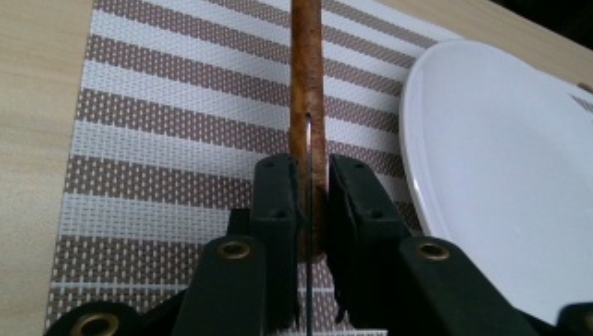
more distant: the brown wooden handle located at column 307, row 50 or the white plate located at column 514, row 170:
the white plate
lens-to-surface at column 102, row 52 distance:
0.125 metres
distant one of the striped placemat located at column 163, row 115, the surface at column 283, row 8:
the surface at column 283, row 8
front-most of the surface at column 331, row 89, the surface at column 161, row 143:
the surface at column 161, row 143
